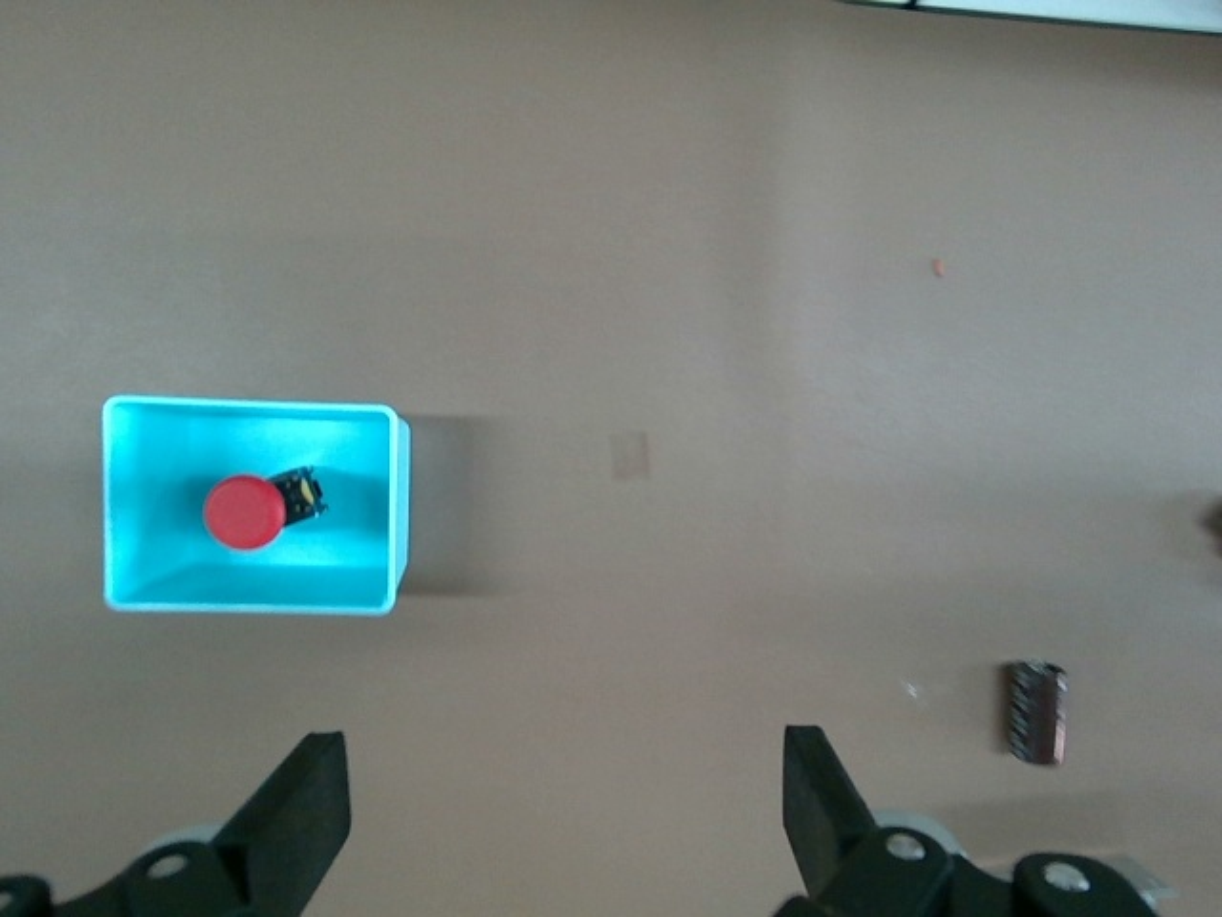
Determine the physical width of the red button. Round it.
roughly 4 cm
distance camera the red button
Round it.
36 cm, roughly.
